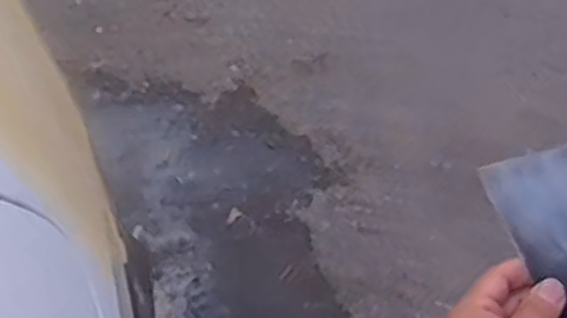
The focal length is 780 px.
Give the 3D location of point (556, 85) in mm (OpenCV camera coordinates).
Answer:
(590, -159, 1689)

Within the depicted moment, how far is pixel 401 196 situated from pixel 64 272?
1.15 metres

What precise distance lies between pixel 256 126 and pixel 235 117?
2.00 inches

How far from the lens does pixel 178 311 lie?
1444mm

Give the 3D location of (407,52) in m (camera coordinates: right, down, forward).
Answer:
(0.275, -0.237, 1.739)

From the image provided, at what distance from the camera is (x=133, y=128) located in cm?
159.8

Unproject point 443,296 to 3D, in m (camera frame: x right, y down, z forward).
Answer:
(0.299, 0.256, 1.458)

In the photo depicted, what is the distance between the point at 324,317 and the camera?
1397 mm

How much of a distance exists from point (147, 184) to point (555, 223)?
1.13m

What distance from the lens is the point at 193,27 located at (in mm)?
1739

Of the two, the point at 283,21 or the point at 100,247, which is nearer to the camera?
the point at 100,247

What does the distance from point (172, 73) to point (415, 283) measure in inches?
26.87

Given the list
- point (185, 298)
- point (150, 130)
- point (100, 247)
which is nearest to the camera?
point (100, 247)

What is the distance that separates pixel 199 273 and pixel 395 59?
2.121 feet

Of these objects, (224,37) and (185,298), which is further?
(224,37)

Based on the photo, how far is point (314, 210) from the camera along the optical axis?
153.3 centimetres

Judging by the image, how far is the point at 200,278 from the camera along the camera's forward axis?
147.6 cm

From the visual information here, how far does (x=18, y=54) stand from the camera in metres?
0.54

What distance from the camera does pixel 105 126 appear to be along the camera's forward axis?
1590 mm

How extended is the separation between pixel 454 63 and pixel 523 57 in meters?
0.15

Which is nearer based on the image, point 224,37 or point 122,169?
point 122,169

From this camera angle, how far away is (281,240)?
150.0 cm

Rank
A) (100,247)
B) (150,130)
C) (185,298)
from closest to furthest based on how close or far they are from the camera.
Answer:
(100,247)
(185,298)
(150,130)
